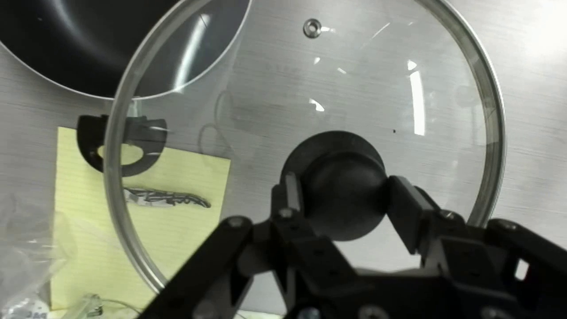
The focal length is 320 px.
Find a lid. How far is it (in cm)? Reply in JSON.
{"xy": [366, 68], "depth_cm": 40.6}
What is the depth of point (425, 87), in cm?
41.5
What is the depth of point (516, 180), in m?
0.466
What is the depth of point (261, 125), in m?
0.418
